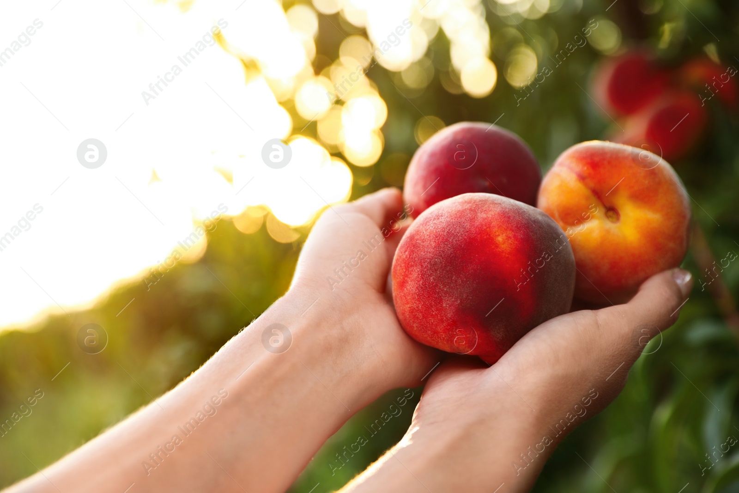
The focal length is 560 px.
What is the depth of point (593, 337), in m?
0.218
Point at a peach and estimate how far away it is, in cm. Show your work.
Position in the image: (481, 274)
Opposite edges: (392, 296), (571, 251)
Size in pixels = sqrt((571 - 392)^2 + (296 - 251)^2) = 185 px
True size: about 7.3 cm
Distance = focal length * true size / size in pixels = 560 * 7.3 / 185 = 22.1 cm
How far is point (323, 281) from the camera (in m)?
0.261
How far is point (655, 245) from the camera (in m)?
0.250
